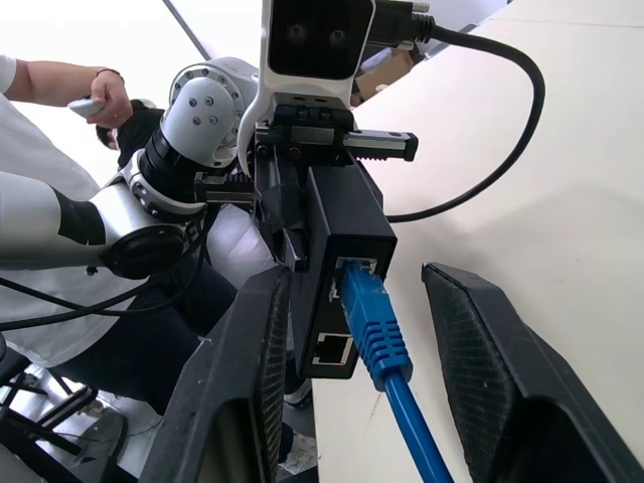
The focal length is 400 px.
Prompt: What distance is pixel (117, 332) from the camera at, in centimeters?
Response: Roughly 71.2 centimeters.

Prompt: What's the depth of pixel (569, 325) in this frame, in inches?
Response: The depth is 8.1 inches.

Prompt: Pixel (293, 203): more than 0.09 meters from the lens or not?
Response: Yes.

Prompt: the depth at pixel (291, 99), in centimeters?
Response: It's roughly 16.6 centimeters from the lens.

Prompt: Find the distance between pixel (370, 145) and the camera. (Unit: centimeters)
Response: Close to 16.9 centimeters.

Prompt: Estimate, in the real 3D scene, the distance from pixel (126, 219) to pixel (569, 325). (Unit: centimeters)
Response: About 29.8 centimeters.

